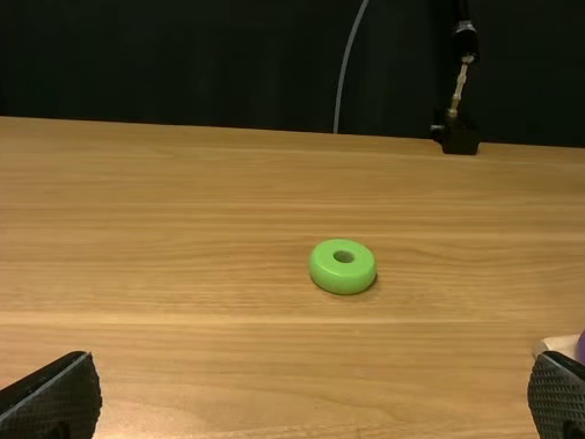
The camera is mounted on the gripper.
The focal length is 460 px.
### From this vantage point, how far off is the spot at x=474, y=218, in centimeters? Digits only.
45

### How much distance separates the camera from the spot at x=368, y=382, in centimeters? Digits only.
27

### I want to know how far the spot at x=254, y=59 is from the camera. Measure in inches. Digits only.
25

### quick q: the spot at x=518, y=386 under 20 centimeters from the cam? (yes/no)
no

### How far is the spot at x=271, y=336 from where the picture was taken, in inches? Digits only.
12

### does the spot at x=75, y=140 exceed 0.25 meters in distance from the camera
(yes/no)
yes

